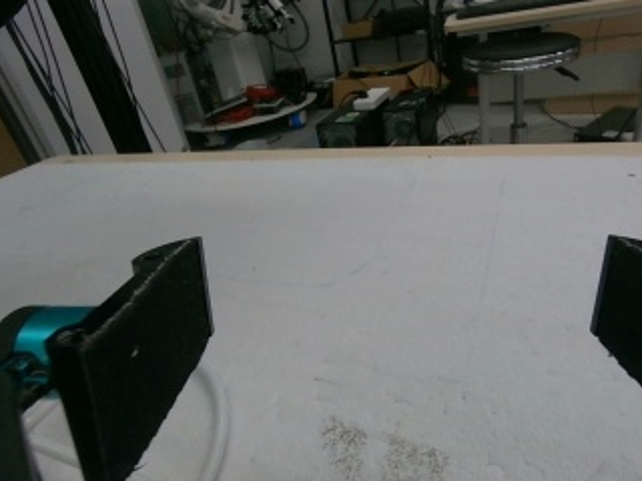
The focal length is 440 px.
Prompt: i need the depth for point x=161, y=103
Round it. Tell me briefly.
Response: Around 2.2 metres.

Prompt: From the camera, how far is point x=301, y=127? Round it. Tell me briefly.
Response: The depth is 2.8 metres.

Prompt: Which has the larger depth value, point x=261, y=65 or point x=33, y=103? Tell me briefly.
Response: That's point x=261, y=65.

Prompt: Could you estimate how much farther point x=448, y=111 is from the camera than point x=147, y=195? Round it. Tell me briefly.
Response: Around 2.1 metres, I think.

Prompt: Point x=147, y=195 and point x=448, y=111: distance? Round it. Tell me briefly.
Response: Roughly 2.4 metres.

